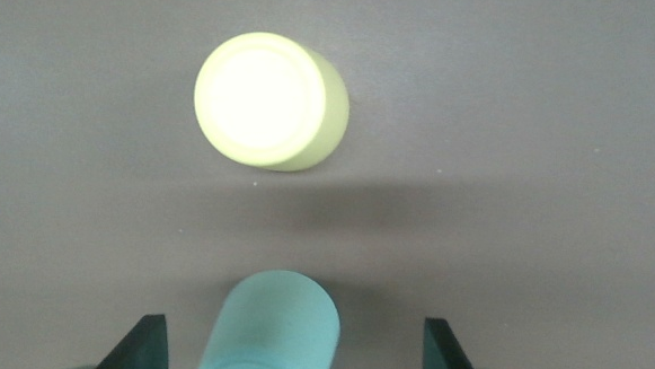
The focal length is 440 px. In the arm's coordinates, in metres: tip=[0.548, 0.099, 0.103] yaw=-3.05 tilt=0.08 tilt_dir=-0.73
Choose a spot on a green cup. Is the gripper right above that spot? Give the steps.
Green cup: at (268, 354)
Where the gripper would land: (319, 256)
Offset right in the image ≈ -0.017 m
Offset up in the image ≈ -0.022 m
Image right, in the arm's axes = (cos(yaw), sin(yaw)) = (cos(-3.05), sin(-3.05)) = (-0.996, -0.091)
Image up, in the arm's axes = (-sin(yaw), cos(yaw)) = (0.091, -0.996)
Move = offset right × image right + offset up × image up = -0.017 × (-0.996, -0.091) + (-0.022) × (0.091, -0.996) = (0.015, 0.023) m
Goal = tip + move = (0.548, 0.099) + (0.015, 0.023) = (0.563, 0.122) m
Distance to move = √(0.015² + 0.023²) = 0.027 m
Lined up (within 0.02 m)? 0.027 ≥ 0.02, so no
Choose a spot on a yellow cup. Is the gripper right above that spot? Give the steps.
Yellow cup: at (270, 103)
Where the gripper would land: (319, 256)
Offset right in the image ≈ -0.014 m
Offset up in the image ≈ 0.087 m
Image right, in the arm's axes = (cos(yaw), sin(yaw)) = (cos(-3.05), sin(-3.05)) = (-0.996, -0.091)
Image up, in the arm's axes = (-sin(yaw), cos(yaw)) = (0.091, -0.996)
Move = offset right × image right + offset up × image up = -0.014 × (-0.996, -0.091) + 0.087 × (0.091, -0.996) = (0.022, -0.085) m
Goal = tip + move = (0.548, 0.099) + (0.022, -0.085) = (0.570, 0.014) m
Distance to move = √(0.022² + (-0.085)²) = 0.088 m
Lined up (within 0.02 m)? 0.088 ≥ 0.02, so no
